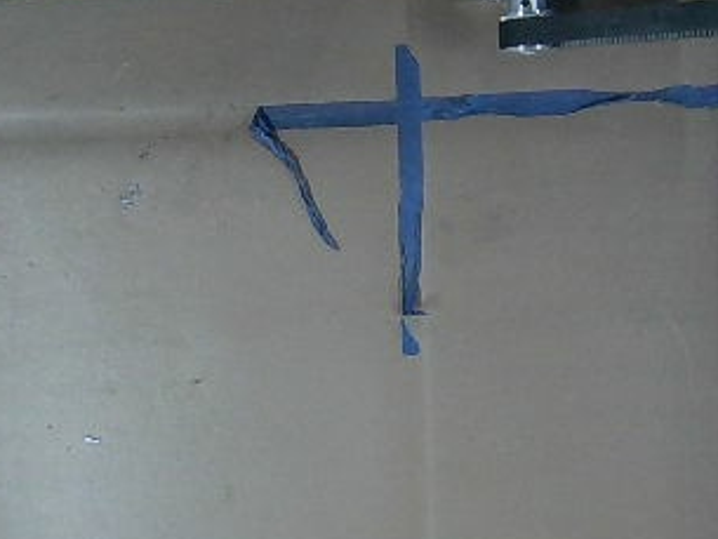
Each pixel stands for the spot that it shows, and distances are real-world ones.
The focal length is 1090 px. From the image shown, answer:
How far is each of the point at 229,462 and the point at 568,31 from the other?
22.4 centimetres

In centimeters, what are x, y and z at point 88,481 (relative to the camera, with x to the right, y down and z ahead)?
(-11.9, 9.3, 47.0)

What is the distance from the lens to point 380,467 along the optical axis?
471 mm

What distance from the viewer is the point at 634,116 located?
461 mm

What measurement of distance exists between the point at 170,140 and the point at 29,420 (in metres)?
0.14

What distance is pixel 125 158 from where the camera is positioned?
1.507 feet

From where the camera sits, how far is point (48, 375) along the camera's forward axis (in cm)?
46.6

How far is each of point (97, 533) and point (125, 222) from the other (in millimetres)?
137

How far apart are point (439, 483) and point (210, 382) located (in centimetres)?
10.8

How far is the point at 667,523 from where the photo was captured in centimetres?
47.5

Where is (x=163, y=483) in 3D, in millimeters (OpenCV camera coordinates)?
(-85, 94, 471)

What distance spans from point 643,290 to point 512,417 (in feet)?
0.25

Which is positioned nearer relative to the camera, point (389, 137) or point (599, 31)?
point (599, 31)

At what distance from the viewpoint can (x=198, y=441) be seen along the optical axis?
0.47 meters

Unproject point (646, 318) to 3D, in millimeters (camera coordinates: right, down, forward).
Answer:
(121, 21, 468)

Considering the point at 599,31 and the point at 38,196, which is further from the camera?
the point at 38,196

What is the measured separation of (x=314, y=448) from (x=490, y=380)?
8.1cm

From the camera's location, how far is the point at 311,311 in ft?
1.53

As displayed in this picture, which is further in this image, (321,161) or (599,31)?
(321,161)

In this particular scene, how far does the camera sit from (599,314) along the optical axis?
0.47 metres

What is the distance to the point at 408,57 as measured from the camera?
0.46 m
